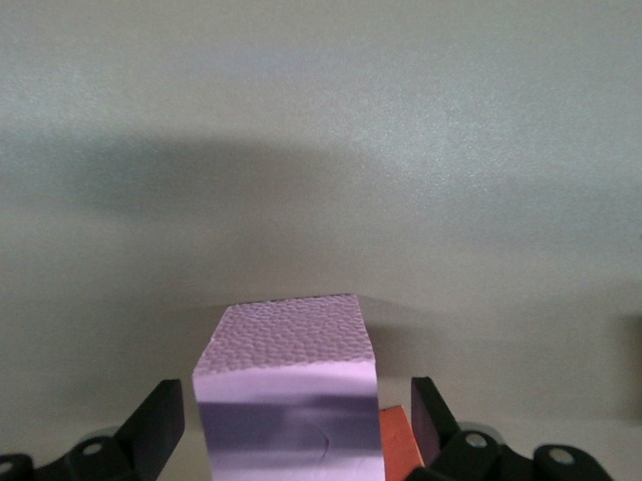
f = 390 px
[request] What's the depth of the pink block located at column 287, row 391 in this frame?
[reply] 4.8 in
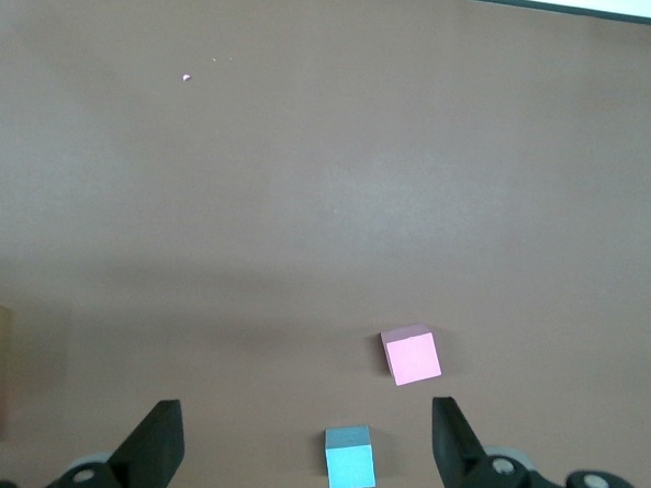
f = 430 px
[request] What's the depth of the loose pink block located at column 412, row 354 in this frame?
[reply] 21.7 in
